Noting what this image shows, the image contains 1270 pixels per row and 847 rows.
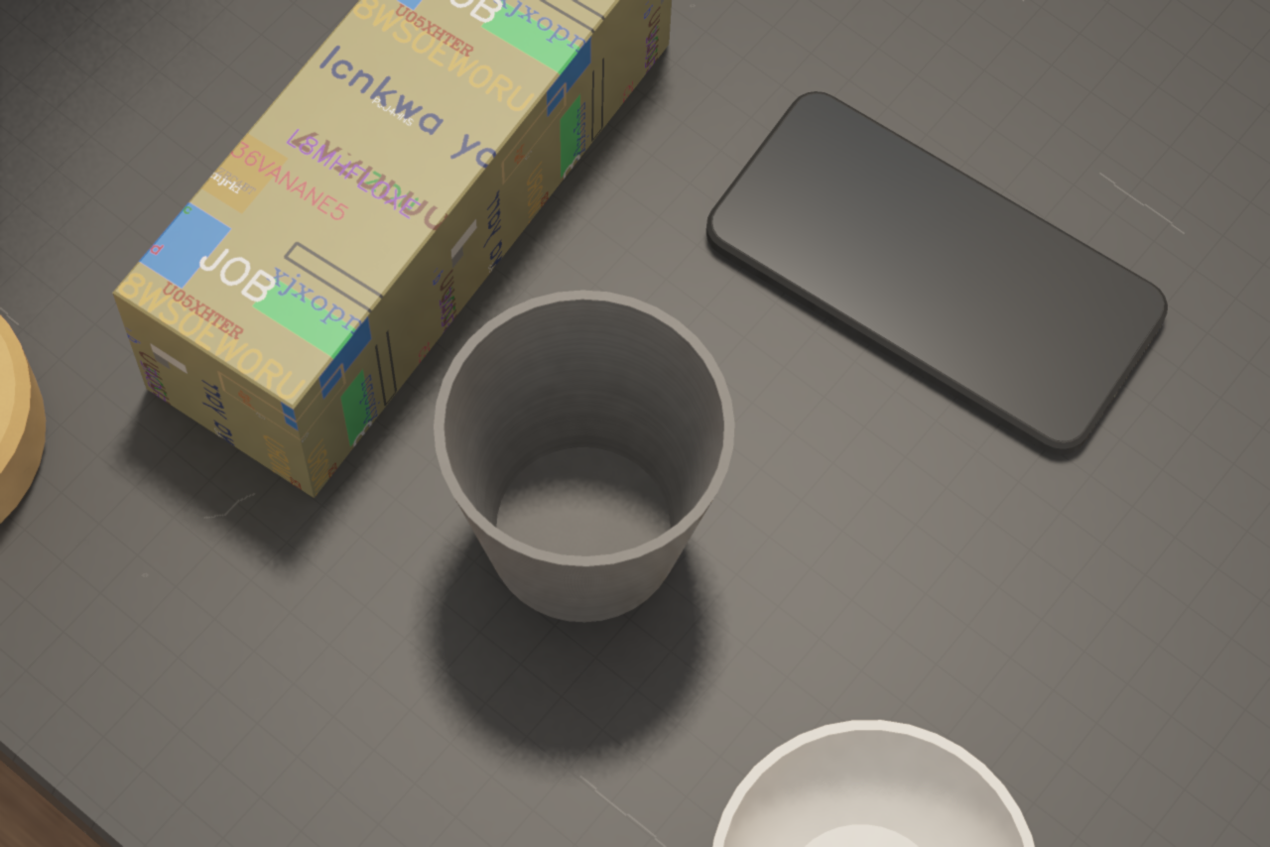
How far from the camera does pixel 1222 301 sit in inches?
35.71

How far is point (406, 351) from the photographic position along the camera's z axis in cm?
87.1

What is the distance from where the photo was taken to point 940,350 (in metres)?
0.888

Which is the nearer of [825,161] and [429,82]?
[429,82]

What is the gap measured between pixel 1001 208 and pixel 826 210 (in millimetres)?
59

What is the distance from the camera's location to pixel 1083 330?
35.13 inches

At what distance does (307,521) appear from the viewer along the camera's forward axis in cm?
86.9

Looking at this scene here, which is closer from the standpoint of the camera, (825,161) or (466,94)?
(466,94)

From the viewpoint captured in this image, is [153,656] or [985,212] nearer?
[153,656]

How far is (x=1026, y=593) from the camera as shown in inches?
34.01

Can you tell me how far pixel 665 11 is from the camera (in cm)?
91.6

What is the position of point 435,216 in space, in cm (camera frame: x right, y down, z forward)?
(-6.1, -6.4, 83.2)

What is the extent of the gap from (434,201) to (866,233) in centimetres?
15.6

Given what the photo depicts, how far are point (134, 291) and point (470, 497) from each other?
11.9 centimetres

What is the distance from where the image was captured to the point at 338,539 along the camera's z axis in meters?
0.866

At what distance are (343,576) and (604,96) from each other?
185 mm

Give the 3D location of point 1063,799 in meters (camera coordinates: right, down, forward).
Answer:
(0.132, 0.116, 0.837)
